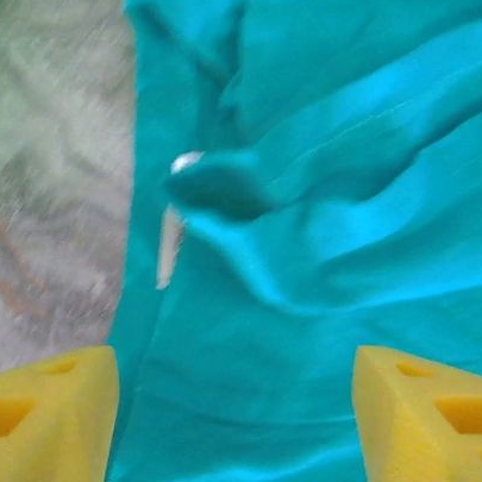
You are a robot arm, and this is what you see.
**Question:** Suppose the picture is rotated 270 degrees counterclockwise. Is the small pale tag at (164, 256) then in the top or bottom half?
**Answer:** top

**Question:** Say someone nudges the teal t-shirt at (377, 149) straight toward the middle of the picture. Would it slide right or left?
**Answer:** left

